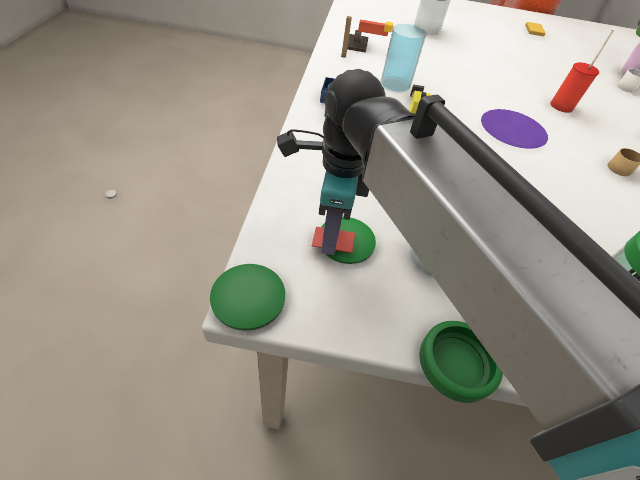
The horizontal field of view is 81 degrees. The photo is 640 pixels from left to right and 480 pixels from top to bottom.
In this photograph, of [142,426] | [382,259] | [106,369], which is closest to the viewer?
[382,259]

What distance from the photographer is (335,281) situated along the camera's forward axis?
65.2cm

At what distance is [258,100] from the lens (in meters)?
2.311

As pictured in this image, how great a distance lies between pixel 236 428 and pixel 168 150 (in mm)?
1405

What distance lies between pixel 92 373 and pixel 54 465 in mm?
259

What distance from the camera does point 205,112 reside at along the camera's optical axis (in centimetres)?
217.9

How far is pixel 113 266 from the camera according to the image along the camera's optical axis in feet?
4.847

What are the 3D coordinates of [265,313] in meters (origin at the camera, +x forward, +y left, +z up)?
(0.583, 0.085, -0.114)

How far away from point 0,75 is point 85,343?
1.946m

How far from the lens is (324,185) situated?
1.707ft

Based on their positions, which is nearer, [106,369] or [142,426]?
[142,426]

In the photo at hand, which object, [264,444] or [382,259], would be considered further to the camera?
[264,444]

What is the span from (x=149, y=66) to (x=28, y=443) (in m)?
2.198

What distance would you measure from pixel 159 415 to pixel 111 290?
519 mm

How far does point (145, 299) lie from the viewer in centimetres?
140.2

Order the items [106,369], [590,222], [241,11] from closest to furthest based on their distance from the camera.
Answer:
[590,222]
[106,369]
[241,11]

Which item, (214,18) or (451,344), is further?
(214,18)

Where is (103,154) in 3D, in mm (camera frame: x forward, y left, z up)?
(1873, 1080, 426)

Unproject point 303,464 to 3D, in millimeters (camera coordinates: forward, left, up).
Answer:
(1117, 49, -668)

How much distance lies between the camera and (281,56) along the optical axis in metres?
2.695

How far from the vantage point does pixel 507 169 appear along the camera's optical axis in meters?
0.284

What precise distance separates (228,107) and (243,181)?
2.138 feet

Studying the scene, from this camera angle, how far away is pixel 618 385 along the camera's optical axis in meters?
0.220
